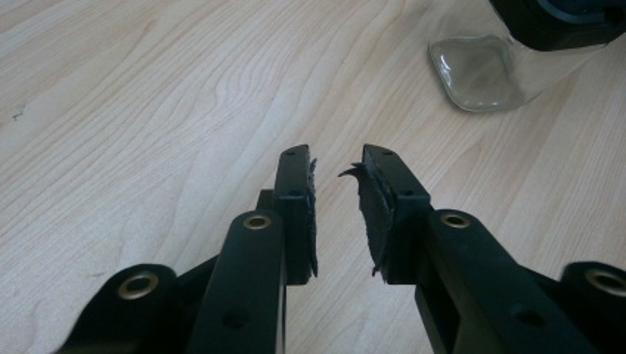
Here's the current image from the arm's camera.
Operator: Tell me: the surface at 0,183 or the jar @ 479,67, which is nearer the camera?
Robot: the surface at 0,183
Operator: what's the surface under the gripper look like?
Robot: light wood-grain tabletop
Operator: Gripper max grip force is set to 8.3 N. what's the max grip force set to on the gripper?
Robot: 8.3 N
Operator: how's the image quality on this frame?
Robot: It's a bit soft and low-res, but the gripper and the surface are clearly visible.
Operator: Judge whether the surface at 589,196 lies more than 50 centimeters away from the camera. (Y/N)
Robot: N
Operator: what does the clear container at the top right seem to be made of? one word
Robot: Glass
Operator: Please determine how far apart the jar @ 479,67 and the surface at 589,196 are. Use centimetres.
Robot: 12.2 centimeters
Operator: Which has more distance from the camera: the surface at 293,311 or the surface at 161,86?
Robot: the surface at 161,86
